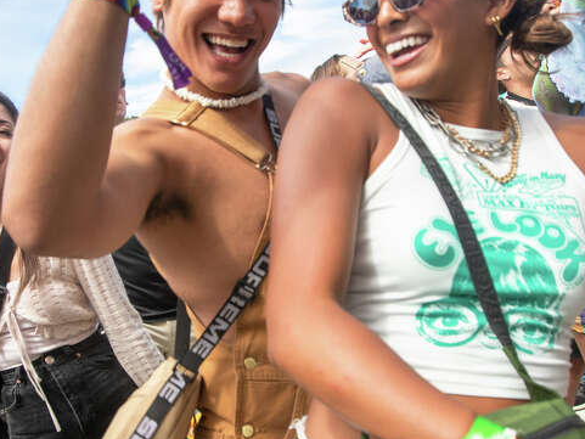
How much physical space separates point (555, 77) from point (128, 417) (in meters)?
2.99

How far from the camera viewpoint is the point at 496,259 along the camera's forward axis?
121cm

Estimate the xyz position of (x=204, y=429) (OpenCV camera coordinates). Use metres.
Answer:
(-0.18, 0.44, 1.46)

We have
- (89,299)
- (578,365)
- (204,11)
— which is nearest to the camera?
(204,11)

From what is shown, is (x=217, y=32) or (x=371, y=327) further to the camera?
(x=217, y=32)

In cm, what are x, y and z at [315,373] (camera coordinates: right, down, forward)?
(3, 22, 101)

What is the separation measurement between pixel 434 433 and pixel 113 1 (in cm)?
77

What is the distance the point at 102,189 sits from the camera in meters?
1.15

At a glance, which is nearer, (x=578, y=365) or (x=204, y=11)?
(x=204, y=11)

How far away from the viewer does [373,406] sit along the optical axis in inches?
37.9

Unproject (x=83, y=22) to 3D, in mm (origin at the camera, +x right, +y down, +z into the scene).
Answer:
(-306, -287, 1038)

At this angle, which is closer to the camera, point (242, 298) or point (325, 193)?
point (325, 193)

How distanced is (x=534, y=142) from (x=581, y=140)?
0.11m

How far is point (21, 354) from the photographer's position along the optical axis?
100 inches

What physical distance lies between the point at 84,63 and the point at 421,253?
605 millimetres

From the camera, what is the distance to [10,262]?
253 centimetres

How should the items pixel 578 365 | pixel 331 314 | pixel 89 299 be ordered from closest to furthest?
pixel 331 314, pixel 89 299, pixel 578 365

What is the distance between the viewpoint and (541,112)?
1.56 meters

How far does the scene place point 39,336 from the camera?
8.62ft

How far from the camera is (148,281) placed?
2472 mm

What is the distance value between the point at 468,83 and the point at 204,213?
0.60 metres

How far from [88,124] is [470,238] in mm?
642

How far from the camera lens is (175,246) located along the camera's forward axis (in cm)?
140
